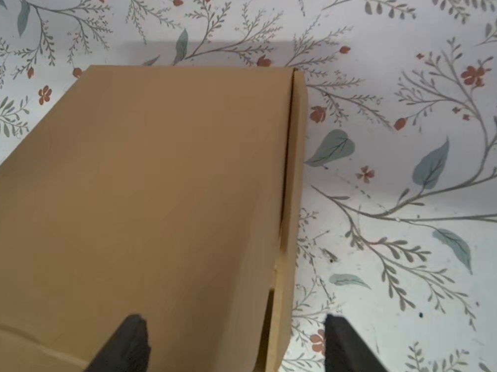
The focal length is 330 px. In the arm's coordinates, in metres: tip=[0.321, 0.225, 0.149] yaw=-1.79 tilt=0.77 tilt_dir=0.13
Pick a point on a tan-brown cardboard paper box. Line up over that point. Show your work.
Tan-brown cardboard paper box: at (138, 208)
Spot straight below the gripper: (299, 284)
Offset right in the image ≈ -0.058 m
Offset up in the image ≈ 0.037 m
Image right, in the arm's axes = (cos(yaw), sin(yaw)) = (cos(-1.79), sin(-1.79)) = (-0.217, -0.976)
Image up, in the arm's axes = (-sin(yaw), cos(yaw)) = (0.976, -0.217)
Move = offset right × image right + offset up × image up = -0.058 × (-0.217, -0.976) + 0.037 × (0.976, -0.217) = (0.049, 0.049) m
Target = tip + move = (0.321, 0.225) + (0.049, 0.049) = (0.370, 0.274) m
Distance to move = √(0.049² + 0.049²) = 0.069 m
Lined up already (within 0.02 m)? 0.069 ≥ 0.02, so no
